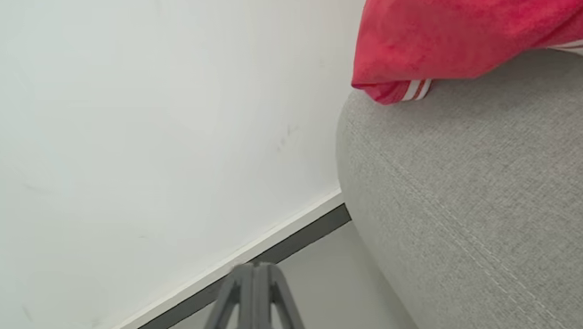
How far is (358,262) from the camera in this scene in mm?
727

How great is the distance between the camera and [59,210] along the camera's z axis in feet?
2.222

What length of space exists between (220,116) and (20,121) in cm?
28.4

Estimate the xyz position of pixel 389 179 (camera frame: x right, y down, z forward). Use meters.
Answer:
(0.073, 0.012, 0.335)

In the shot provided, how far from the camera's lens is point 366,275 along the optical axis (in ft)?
2.275

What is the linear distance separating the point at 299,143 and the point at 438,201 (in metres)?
0.459

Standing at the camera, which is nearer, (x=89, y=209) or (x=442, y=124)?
(x=442, y=124)

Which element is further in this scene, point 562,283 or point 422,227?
point 422,227

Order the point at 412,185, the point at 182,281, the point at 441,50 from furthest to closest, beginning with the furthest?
the point at 182,281 → the point at 412,185 → the point at 441,50

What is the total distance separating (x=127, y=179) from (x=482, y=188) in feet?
1.854

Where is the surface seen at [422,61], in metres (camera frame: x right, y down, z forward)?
(0.077, -0.059, 0.280)

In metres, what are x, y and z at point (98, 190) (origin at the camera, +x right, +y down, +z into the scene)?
(-0.308, 0.039, 0.679)

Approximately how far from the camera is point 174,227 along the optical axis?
738mm

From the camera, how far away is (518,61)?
29.1 centimetres

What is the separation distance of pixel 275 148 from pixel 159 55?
22.0cm

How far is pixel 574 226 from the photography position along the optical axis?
20.2 cm

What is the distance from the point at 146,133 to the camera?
660mm

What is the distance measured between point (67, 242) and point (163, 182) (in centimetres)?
20.0

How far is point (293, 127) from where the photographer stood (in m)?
0.712

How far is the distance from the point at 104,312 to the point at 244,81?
506 mm

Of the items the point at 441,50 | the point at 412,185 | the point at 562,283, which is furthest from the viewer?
the point at 412,185

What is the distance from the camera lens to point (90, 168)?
662 millimetres

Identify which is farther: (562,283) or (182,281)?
(182,281)
